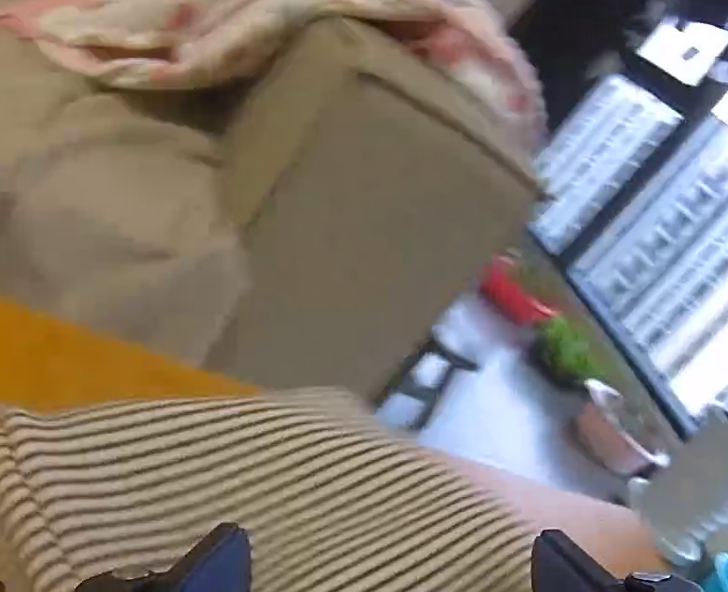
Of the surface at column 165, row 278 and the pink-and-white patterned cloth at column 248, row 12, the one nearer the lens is the surface at column 165, row 278.
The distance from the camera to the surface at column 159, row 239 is 0.54 m.
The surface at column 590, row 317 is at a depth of 2.75 m.
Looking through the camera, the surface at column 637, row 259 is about 2.75 m away.
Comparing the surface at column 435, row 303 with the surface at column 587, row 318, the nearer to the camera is the surface at column 435, row 303.
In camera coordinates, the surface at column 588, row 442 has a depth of 2.09 m.
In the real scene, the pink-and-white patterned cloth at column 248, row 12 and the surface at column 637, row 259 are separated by 2.44 m, point to point.
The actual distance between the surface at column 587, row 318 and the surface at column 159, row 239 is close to 2.46 m.
